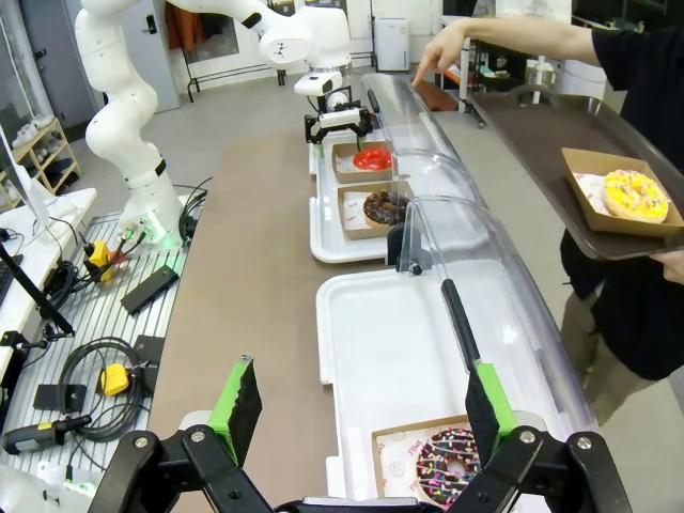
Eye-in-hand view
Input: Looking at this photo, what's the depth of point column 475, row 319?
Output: ~54.9 cm.
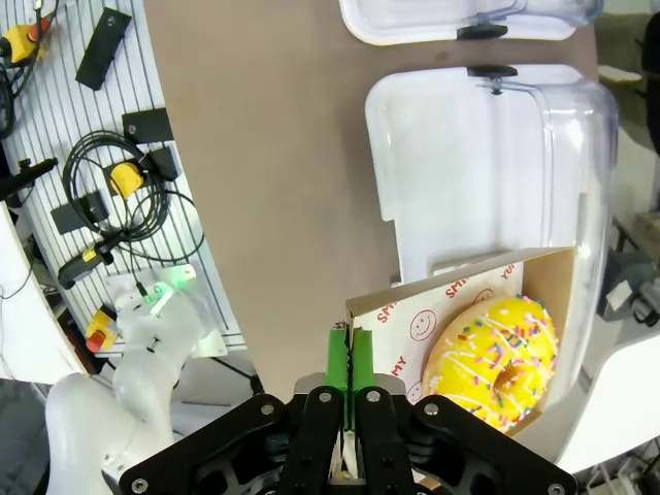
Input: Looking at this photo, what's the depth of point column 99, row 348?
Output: ~73.2 cm.
